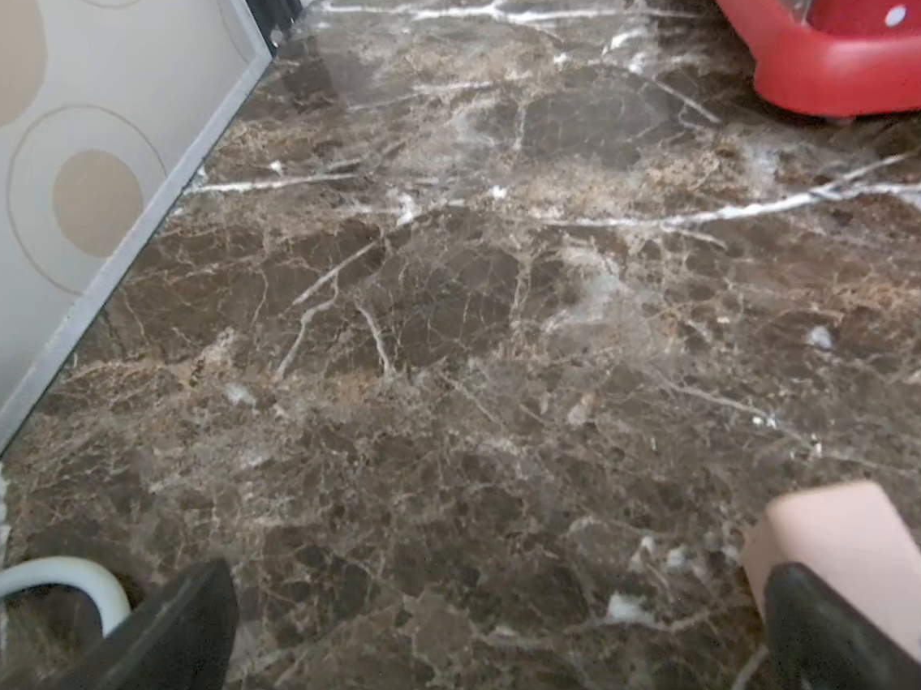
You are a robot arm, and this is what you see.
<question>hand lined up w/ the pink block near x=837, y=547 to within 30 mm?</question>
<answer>no</answer>
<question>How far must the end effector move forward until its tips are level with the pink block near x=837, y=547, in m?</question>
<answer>0.015</answer>
